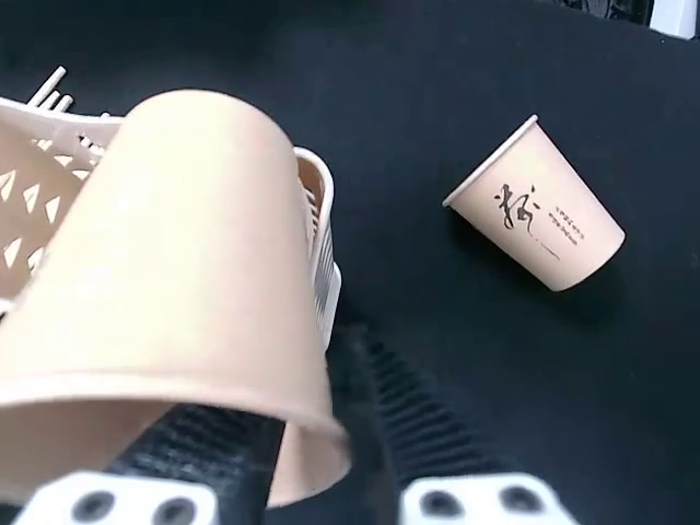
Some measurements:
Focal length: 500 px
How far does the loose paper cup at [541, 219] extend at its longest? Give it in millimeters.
83

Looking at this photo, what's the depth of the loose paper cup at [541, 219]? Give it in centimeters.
26.1

